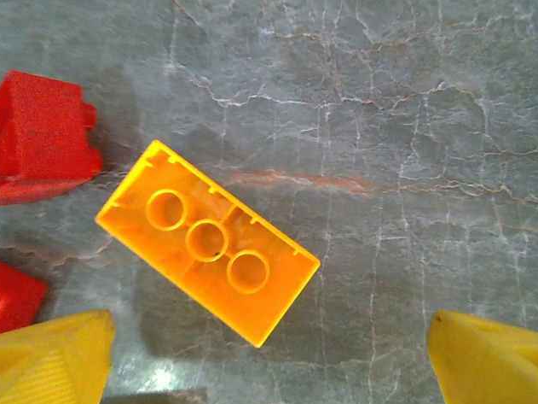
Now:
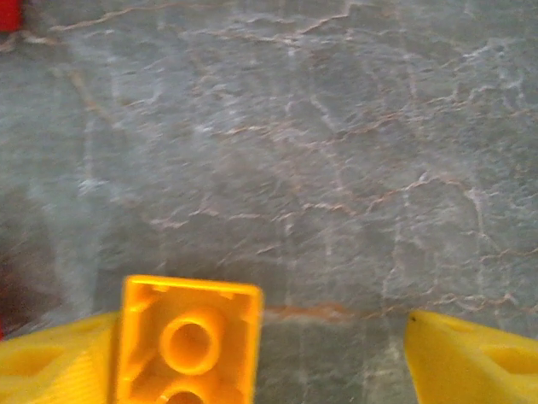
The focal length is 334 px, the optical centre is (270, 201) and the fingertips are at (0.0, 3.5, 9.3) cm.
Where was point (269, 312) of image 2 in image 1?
[305, 180]
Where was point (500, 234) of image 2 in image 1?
[502, 136]
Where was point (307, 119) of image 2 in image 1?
[351, 31]
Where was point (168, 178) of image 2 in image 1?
[235, 68]
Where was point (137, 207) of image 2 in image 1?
[208, 88]
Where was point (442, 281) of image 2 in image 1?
[450, 169]
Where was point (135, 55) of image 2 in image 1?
out of view
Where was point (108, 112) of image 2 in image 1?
[193, 12]
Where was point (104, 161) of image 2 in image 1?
[185, 50]
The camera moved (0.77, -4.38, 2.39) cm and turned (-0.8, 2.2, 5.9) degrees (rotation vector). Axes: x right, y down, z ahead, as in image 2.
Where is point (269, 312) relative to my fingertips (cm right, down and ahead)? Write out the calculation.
In image 1: (305, 180)
Lens distortion: small
Without the rotation = (305, 180) rotated by (0.8, -2.2, -5.9) degrees = (290, 173)
Shift in y = 173 - 312 = -139 px
Pixels from centre = 173 - 201 = -28 px
Depth = (focal length × move down - pixels from centre × move ahead) / shift = (334 × (-4.38) - (-28) × 2.39) / (-139) = (-1462.92 - (-66.92)) / (-139) = -1396 / (-139) = 10.0 cm
Right of the camera = (x - centre x) × depth / focal length = (269 - 270) × 10.0 / 334 = 0.0 cm
Down from the camera = (y - centre y) × depth / focal length = (312 - 201) × 10.0 / 334 = 3.3 cm
Offset = (right, down, depth) - fingertips = (0.0, 3.3, 10.0) - (0.0, 3.5, 9.3) = (0.0, -0.2, 0.7) cm
Is that point where the fingertips would close? maybe
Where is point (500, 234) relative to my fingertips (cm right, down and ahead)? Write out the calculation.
In image 1: (502, 136)
Lens distortion: small
Without the rotation = (502, 136) rotated by (0.8, -2.2, -5.9) degrees = (476, 110)
Shift in y = 110 - 234 = -124 px
Pixels from centre = 110 - 201 = -91 px
Depth = (focal length × move down - pixels from centre × move ahead) / shift = (334 × (-4.38) - (-91) × 2.39) / (-124) = (-1462.92 - (-217.49)) / (-124) = -1245.43 / (-124) = 10.0 cm
Right of the camera = (x - centre x) × depth / focal length = (500 - 270) × 10.0 / 334 = 6.9 cm
Down from the camera = (y - centre y) × depth / focal length = (234 - 201) × 10.0 / 334 = 1.0 cm
Offset = (right, down, depth) - fingertips = (6.9, 1.0, 10.0) - (0.0, 3.5, 9.3) = (6.9, -2.5, 0.7) cm
Is that point where the fingertips would close? no
